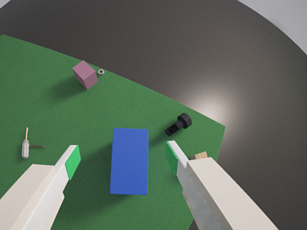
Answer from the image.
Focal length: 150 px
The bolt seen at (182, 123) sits 0.375m from the camera.
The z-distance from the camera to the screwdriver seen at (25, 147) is 0.295m.
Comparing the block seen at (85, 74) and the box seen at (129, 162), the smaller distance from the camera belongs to the box.
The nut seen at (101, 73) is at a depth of 0.414m.
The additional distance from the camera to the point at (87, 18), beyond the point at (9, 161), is 1.411m.
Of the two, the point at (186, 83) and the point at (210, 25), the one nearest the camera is the point at (186, 83).
